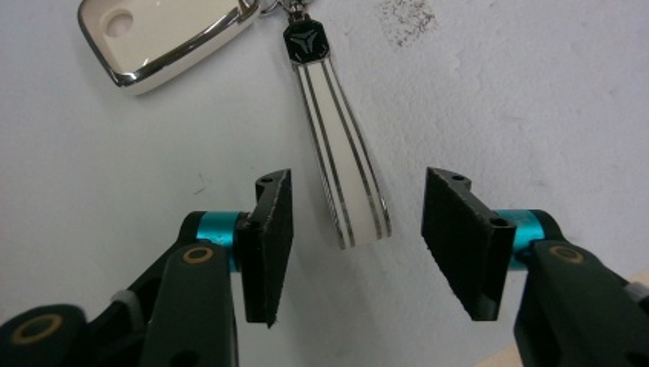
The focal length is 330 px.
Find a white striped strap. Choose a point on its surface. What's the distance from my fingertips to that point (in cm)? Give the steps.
Where the fingertips would meet: pixel (350, 202), depth ≈ 11.2 cm
White striped strap: pixel (345, 167), depth ≈ 11.9 cm
Ahead = object depth - fingertip depth = 11.9 - 11.2 = 0.7 cm
Right of the fingertips ≈ -0.1 cm
Down from the fingertips ≈ -1.2 cm
Straight-line distance = √(ahead² + right² + down²) = √(0.7² + (-0.1)² + (-1.2)²) = 1.4 cm
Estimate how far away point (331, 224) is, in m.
0.128
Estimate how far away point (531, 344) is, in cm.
6.5
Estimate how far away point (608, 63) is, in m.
0.138
